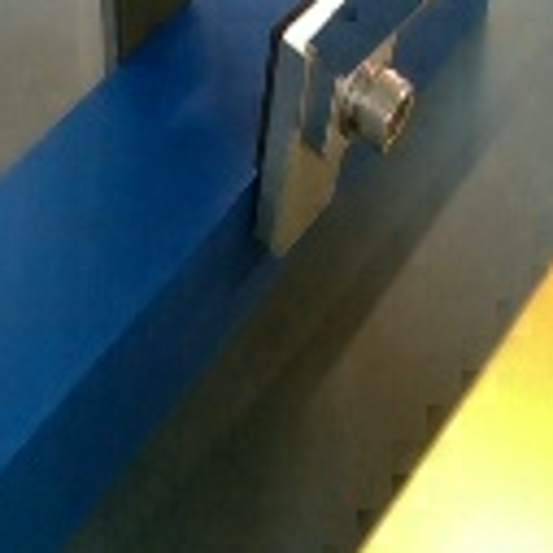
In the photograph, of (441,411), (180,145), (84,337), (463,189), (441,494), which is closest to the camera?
(441,494)

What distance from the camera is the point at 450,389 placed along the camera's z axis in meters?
0.156

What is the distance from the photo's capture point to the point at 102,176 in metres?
0.128

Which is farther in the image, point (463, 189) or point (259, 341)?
point (463, 189)

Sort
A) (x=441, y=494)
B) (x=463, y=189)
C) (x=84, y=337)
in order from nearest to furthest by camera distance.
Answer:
1. (x=441, y=494)
2. (x=84, y=337)
3. (x=463, y=189)

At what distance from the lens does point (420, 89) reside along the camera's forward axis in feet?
0.635

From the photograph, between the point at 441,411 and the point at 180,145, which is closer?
the point at 180,145

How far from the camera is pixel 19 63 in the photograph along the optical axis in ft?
0.632

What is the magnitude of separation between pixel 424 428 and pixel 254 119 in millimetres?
61

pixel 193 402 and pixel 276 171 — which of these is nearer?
pixel 276 171

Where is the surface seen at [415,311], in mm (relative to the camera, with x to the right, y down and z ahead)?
(32, 6, 164)

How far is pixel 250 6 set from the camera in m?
0.151

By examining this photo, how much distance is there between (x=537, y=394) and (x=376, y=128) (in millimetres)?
39

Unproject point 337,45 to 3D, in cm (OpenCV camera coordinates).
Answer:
(0.9, -2.7, 10.8)

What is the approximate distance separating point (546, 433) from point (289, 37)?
0.183 ft

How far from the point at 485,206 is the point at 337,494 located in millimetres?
71

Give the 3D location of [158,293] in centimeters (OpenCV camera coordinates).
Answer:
(-2.1, 0.2, 11.8)

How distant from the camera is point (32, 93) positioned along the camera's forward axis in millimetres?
187

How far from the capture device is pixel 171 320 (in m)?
0.128

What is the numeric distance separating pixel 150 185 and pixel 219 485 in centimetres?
4.9

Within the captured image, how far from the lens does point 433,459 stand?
9.0 centimetres

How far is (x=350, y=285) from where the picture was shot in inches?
6.54

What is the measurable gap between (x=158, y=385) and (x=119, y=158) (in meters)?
0.035
